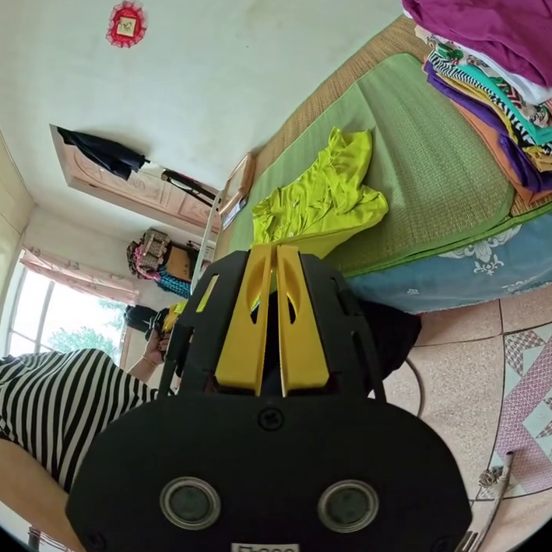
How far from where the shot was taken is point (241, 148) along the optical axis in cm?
167.5

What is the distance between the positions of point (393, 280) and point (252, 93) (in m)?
1.483

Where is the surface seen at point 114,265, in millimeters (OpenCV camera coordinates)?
(-3254, -131, 3693)

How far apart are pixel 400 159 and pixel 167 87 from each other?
5.333 ft

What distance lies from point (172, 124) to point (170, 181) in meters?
0.841

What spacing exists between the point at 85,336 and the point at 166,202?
3376mm

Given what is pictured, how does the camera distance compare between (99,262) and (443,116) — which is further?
(99,262)

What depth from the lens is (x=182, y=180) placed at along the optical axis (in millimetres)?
2154

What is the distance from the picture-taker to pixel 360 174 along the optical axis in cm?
61.8

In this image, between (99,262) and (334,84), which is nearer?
(334,84)

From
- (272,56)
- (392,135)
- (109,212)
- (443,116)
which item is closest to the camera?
(443,116)

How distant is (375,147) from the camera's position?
607mm

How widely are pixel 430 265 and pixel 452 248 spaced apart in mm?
68

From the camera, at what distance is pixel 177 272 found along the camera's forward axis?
3.756 m

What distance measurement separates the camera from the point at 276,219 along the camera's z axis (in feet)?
3.480

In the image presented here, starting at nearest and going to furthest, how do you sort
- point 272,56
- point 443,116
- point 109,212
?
point 443,116, point 272,56, point 109,212

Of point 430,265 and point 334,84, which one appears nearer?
point 430,265

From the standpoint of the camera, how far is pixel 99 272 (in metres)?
3.476

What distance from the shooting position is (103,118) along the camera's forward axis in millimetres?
1236

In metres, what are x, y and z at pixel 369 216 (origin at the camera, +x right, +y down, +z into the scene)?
(0.269, -0.164, 0.578)

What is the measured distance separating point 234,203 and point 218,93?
2.823ft

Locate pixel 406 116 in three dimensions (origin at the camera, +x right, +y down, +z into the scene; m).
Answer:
(0.433, -0.499, 0.511)

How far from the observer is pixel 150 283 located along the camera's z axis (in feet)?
13.443
